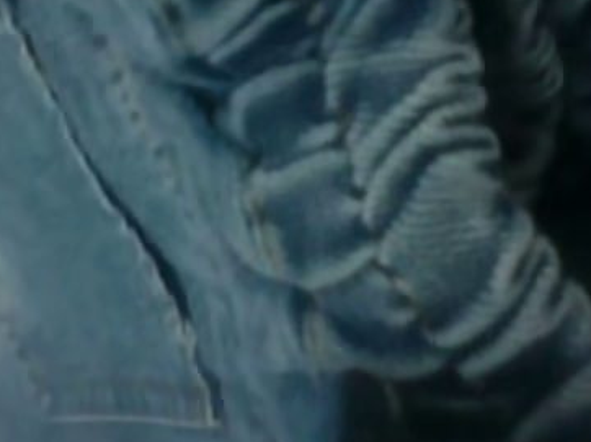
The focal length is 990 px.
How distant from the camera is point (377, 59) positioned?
0.118 m

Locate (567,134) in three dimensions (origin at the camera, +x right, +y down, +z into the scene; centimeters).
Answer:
(3.7, -1.2, 13.9)

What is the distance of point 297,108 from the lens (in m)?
0.123

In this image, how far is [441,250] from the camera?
4.55 inches

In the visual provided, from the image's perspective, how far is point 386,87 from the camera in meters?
0.118

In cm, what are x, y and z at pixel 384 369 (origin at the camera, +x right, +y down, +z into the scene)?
(1.1, 1.8, 12.3)

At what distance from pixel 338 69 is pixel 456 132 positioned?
0.016 meters

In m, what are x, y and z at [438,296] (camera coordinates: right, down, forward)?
(0.016, 0.009, 0.116)

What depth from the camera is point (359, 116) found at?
119 mm

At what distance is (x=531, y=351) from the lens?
0.376ft

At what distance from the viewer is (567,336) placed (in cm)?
11.5

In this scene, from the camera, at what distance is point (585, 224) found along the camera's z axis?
14.2 centimetres

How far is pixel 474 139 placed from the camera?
117mm

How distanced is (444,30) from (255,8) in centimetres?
2.3
